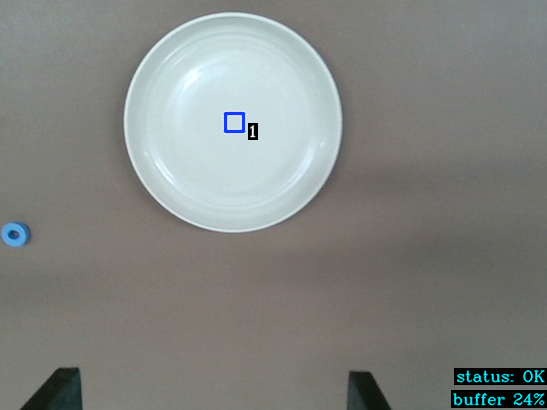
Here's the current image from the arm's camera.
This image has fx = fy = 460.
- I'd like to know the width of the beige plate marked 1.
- About 7.9 inches.
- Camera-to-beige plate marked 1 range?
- About 17.1 inches.
